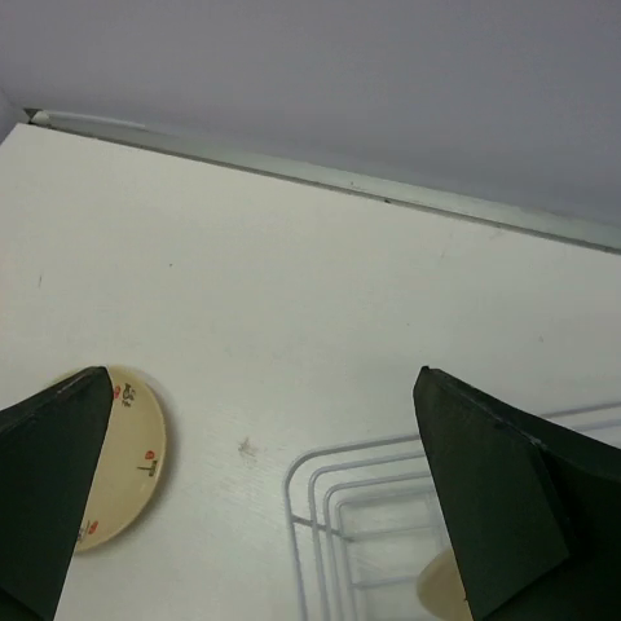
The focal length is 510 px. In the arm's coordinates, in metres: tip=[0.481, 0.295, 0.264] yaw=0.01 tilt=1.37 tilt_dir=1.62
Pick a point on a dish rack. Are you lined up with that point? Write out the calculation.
Dish rack: pixel (365, 524)
Where the gripper would land if it went straight down: (340, 506)
Error right in the picture ≈ 0.016 m
Error up in the picture ≈ -0.013 m
Picture right, in the arm's axes = (cos(yaw), sin(yaw)) = (cos(0.01), sin(0.01)) = (1.000, 0.010)
Picture up, in the arm's axes = (-sin(yaw), cos(yaw)) = (-0.010, 1.000)
Move = error right · picture right + error up · picture up = 0.016 · (1.000, 0.010) + (-0.013) · (-0.010, 1.000) = (0.016, -0.013) m
New position = tip + move = (0.481, 0.295) + (0.016, -0.013) = (0.497, 0.282) m
Length of the move = √(0.016² + (-0.013)²) = 0.021 m
Lined up (within 0.02 m)? 0.021 ≥ 0.02, so no
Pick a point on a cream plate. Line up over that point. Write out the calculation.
Cream plate: pixel (132, 453)
Where the gripper would land if it went straight down: (340, 506)
Error right in the picture ≈ -0.167 m
Error up in the picture ≈ 0.046 m
Picture right, in the arm's axes = (cos(yaw), sin(yaw)) = (cos(0.01), sin(0.01)) = (1.000, 0.010)
Picture up, in the arm's axes = (-sin(yaw), cos(yaw)) = (-0.010, 1.000)
Move = error right · picture right + error up · picture up = -0.167 · (1.000, 0.010) + 0.046 · (-0.010, 1.000) = (-0.167, 0.044) m
New position = tip + move = (0.481, 0.295) + (-0.167, 0.044) = (0.314, 0.339) m
Length of the move = √((-0.167)² + 0.044²) = 0.173 m
Lined up before the move (within 0.02 m)? 0.173 ≥ 0.02, so no
